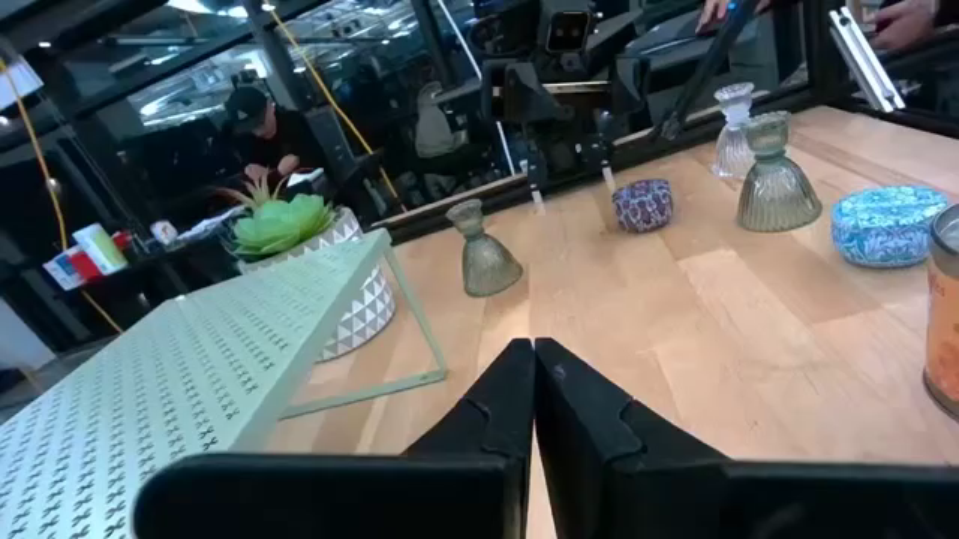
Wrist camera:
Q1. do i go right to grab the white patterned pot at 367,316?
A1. no

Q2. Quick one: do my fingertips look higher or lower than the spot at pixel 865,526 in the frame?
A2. higher

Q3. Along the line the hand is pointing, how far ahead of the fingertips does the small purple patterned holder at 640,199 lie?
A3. 40.8 centimeters

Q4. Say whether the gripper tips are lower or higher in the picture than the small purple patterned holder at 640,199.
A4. lower

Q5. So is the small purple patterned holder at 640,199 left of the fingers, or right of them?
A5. right

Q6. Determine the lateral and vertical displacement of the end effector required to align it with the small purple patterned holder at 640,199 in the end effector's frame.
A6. right: 15.2 centimeters / down: 4.4 centimeters

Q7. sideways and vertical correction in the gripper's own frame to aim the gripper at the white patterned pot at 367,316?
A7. left: 13.9 centimeters / down: 16.9 centimeters

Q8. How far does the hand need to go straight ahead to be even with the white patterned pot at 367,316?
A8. 38.7 centimeters

